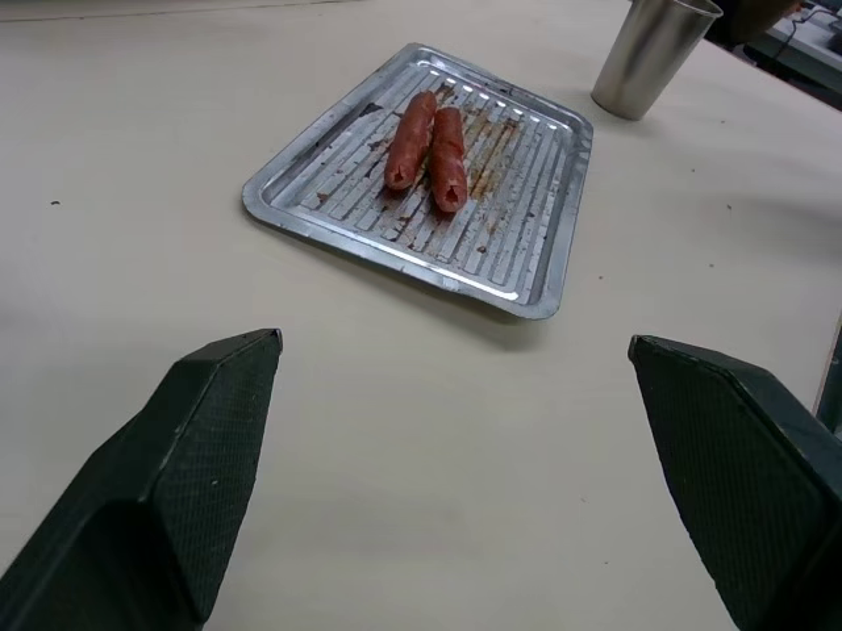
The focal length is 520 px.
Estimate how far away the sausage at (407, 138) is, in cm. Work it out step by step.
Physical size: about 1.8 cm
Edge pixels: (395, 134), (428, 146)
Apparent size = sqrt((428 - 395)^2 + (146 - 134)^2) = 35 px
Distance from the camera = focal length * physical size / apparent size = 520 * 1.8 / 35 = 26.7 cm
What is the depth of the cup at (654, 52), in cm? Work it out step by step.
Physical size: about 5.3 cm
Edge pixels: (622, 27), (676, 69)
Apparent size = sqrt((676 - 622)^2 + (69 - 27)^2) = 68 px
Distance from the camera = focal length * physical size / apparent size = 520 * 5.3 / 68 = 40.5 cm
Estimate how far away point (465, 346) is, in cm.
19.9
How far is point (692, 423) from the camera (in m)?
0.080
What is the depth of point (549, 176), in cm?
30.9
